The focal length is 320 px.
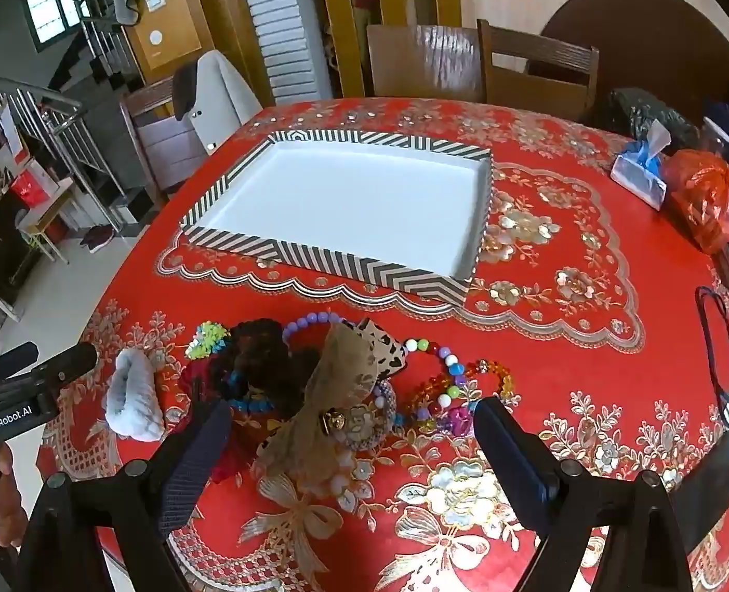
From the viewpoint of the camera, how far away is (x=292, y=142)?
44.5cm

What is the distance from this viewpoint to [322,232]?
1.089 feet

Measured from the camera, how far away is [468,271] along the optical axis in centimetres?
27.6

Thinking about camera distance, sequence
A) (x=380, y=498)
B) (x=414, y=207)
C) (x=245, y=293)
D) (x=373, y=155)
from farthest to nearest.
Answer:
(x=373, y=155) → (x=414, y=207) → (x=245, y=293) → (x=380, y=498)

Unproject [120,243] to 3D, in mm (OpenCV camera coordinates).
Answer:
(-1629, -379, 1684)

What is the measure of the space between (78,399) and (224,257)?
24.7 centimetres

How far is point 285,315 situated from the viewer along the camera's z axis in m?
0.278

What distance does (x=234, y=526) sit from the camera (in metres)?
0.173

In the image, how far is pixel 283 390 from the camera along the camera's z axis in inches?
8.34

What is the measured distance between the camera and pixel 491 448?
0.300 feet

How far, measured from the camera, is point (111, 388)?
0.200 meters

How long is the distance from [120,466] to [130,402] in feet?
0.278

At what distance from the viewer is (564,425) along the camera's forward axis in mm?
195

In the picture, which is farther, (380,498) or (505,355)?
(505,355)

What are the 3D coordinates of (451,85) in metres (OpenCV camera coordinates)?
(0.281, -0.664, 0.825)

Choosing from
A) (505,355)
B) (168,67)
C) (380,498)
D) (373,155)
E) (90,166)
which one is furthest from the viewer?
(90,166)

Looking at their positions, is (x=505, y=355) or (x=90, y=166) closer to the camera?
(x=505, y=355)

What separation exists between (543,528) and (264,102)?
1331 mm

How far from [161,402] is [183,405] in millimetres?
27

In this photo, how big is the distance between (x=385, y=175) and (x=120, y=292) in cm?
37.4

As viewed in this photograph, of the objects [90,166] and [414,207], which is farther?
[90,166]

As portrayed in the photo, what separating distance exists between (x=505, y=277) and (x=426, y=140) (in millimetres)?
212

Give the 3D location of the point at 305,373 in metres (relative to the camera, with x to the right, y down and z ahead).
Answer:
(-0.040, 0.053, 0.211)
